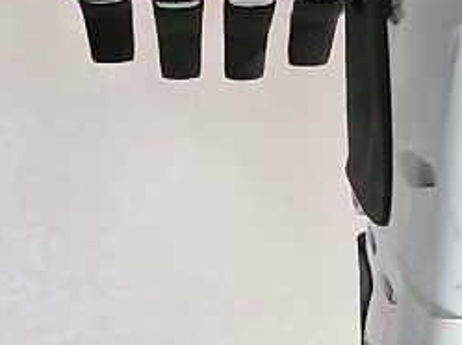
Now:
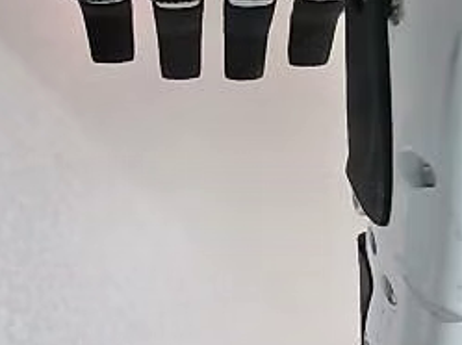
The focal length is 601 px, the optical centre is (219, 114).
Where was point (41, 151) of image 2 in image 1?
[81, 88]
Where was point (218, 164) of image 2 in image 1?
[255, 105]
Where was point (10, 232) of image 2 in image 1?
[52, 167]
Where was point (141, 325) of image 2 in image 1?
[178, 259]
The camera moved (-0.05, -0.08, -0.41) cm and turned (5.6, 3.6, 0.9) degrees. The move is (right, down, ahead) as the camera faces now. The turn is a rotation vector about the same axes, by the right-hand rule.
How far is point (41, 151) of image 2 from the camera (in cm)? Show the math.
In image 1: (81, 88)
Lens distortion: small
With the camera's turn undone = (81, 88) rotated by (-5.6, -3.6, -0.9) degrees = (41, 149)
Disparity in y = 149 - 151 = -2 px, too small to triangulate
Estimated depth ≈ 69.9 cm
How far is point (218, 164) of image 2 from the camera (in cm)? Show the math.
In image 1: (255, 105)
Lens distortion: small
With the camera's turn undone = (255, 105) rotated by (-5.6, -3.6, -0.9) degrees = (218, 164)
Disparity in x = 218 - 218 = 0 px, too small to triangulate
Estimated depth ≈ 88.8 cm
